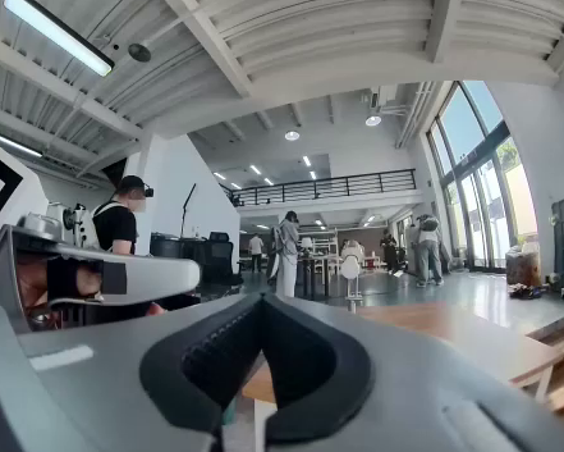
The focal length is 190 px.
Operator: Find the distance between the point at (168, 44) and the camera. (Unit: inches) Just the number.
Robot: 45.2
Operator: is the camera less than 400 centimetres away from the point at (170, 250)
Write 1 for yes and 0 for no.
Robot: 1
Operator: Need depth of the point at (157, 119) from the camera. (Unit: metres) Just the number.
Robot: 2.171
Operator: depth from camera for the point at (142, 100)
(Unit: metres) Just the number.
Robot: 1.795
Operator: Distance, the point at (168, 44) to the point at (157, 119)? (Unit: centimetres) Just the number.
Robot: 126.3
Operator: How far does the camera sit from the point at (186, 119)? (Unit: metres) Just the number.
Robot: 1.992
